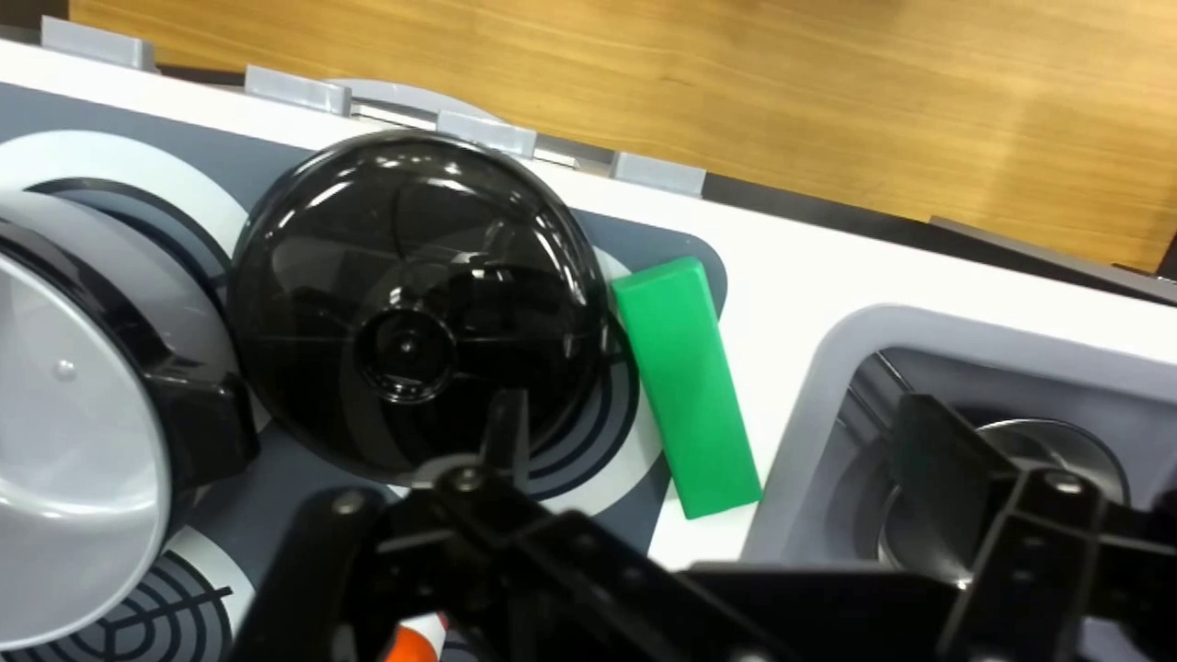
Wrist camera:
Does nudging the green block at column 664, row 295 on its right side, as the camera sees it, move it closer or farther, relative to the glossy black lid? Closer.
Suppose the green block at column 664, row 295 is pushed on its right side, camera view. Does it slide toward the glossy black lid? Yes.
